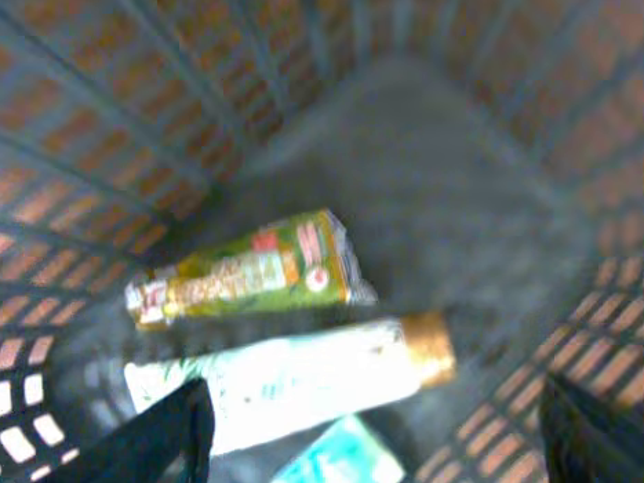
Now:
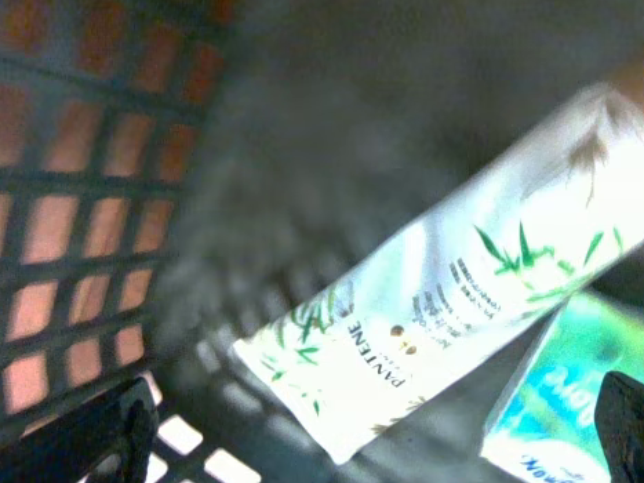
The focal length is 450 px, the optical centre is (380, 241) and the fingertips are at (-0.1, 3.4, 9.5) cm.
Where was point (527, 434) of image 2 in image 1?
out of view
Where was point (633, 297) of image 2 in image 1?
[379, 427]
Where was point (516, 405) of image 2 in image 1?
[296, 468]
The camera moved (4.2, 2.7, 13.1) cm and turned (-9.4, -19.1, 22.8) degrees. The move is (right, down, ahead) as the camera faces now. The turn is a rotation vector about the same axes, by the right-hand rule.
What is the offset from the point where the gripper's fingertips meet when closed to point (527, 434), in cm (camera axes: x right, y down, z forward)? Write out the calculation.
Same point in image 1: out of view, so can't triangulate
Estimated depth ≈ 16.0 cm
Right of the camera = (x - centre x) * depth / focal length = (527 - 380) * 16.0 / 450 = 5.2 cm
Down from the camera = (y - centre y) * depth / focal length = (434 - 241) * 16.0 / 450 = 6.9 cm
From the fingertips = (right, down, depth) - fingertips = (5.2, 6.9, 16.0) - (-0.1, 3.4, 9.5) = (5.3, 3.5, 6.5) cm
Between the fingers? no
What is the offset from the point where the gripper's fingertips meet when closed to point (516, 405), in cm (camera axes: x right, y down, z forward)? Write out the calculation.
Same point in image 1: (296, 468)
Lens distortion: small, but the parallax is too slight for a reliable depth
Estimated depth ≈ 16.0 cm
Right of the camera = (x - centre x) * depth / focal length = (516 - 380) * 16.0 / 450 = 4.8 cm
Down from the camera = (y - centre y) * depth / focal length = (405 - 241) * 16.0 / 450 = 5.8 cm
From the fingertips = (right, down, depth) - fingertips = (4.8, 5.8, 16.0) - (-0.1, 3.4, 9.5) = (4.9, 2.4, 6.5) cm
Between the fingers? no
